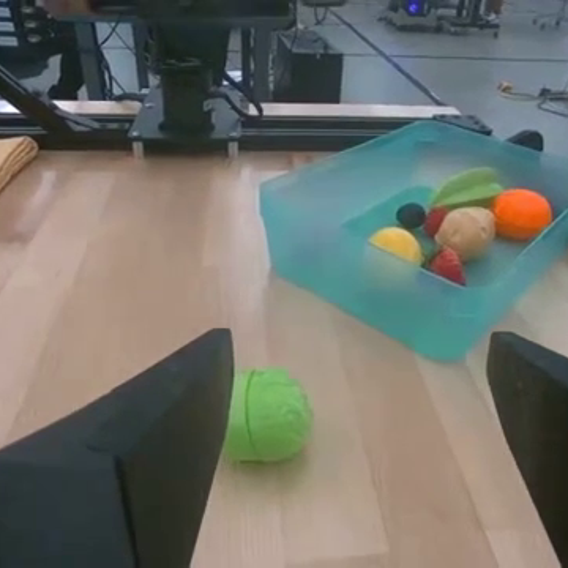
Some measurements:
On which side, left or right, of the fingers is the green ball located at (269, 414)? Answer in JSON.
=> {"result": "left"}
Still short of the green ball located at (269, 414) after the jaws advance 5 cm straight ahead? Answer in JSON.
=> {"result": true}
